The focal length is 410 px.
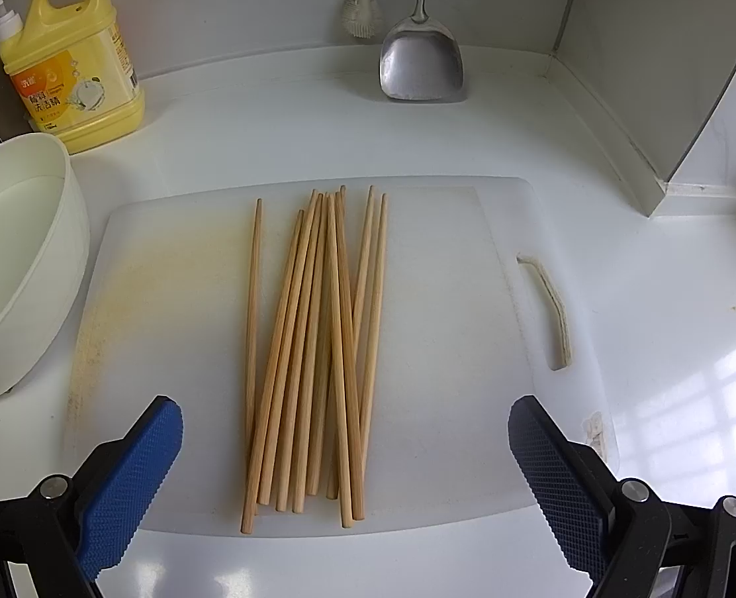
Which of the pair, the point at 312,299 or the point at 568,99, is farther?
the point at 568,99

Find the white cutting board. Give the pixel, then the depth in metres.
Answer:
(441,309), 0.286 metres

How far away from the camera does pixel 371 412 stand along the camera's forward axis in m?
0.24

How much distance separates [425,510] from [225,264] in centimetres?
22.4

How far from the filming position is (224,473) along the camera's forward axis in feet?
0.74

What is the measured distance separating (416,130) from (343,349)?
0.26 m

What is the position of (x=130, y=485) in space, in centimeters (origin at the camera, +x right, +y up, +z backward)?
(-5.4, -4.3, -7.5)

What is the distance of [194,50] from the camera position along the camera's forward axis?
0.39 m

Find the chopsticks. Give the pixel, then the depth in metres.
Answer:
(310, 349), 0.259 metres

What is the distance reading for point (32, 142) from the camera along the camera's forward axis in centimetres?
29.6

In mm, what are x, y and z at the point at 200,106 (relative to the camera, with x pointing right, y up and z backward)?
(-200, 233, -422)

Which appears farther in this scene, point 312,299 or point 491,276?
point 491,276

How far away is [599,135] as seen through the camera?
1.363ft

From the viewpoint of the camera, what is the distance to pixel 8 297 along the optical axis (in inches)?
10.31

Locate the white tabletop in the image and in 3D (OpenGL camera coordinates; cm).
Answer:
(641, 275), at (26.1, 2.2, -32.5)

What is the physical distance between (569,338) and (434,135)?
0.25 meters

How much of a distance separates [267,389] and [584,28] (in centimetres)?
55.5

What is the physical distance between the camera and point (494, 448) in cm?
24.1

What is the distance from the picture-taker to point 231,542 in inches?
8.15

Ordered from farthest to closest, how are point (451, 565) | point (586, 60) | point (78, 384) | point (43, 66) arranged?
point (586, 60) → point (43, 66) → point (78, 384) → point (451, 565)
